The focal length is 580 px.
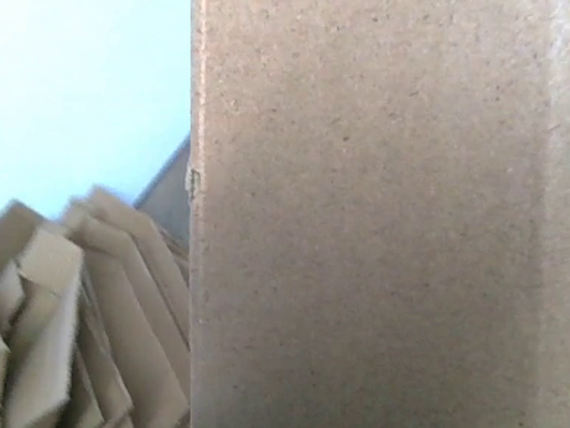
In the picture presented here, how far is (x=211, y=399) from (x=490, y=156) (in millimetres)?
45

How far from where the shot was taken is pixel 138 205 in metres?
0.640

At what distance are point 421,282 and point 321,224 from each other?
13mm

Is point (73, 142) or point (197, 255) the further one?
point (73, 142)

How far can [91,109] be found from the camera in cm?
61.2

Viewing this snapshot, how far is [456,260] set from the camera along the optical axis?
0.063m

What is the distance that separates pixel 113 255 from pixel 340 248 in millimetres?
505

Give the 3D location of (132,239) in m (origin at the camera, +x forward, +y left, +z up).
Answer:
(0.541, 0.136, -0.024)

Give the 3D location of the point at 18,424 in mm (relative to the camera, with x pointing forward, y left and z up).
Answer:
(391, 174, -138)

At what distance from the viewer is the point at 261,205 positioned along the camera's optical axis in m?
0.070

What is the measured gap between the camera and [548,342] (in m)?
0.061

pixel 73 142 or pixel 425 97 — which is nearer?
pixel 425 97

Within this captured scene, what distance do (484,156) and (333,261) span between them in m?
0.021

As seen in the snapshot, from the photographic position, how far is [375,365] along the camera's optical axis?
0.218ft

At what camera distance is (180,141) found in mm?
685

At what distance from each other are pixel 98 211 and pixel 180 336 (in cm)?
17.0

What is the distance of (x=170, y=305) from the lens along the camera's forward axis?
0.475 m

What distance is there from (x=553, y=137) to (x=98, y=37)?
0.596 metres

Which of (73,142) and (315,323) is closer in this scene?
(315,323)

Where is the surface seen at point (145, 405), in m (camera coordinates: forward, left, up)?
(0.434, 0.102, -0.142)

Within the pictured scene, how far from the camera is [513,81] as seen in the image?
6.2cm
